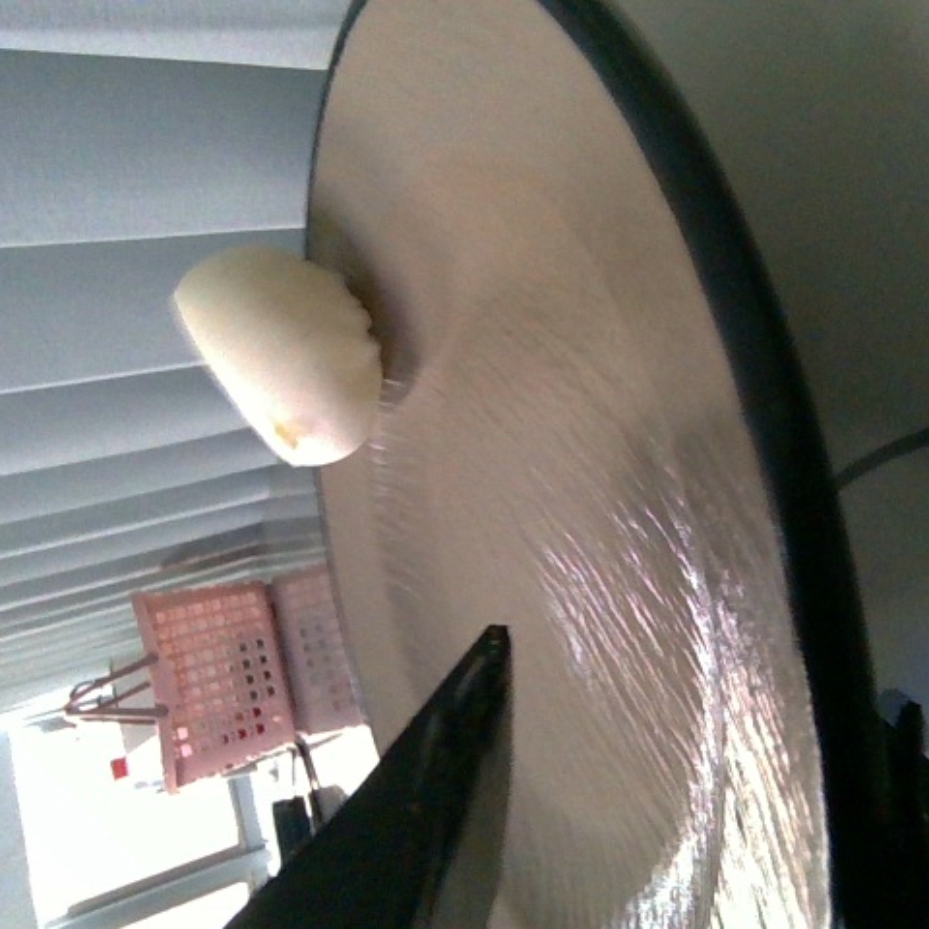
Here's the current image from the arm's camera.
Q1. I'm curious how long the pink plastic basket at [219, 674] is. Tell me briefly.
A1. close to 23.2 cm

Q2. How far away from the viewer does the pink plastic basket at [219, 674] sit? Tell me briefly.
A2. Close to 98.3 cm.

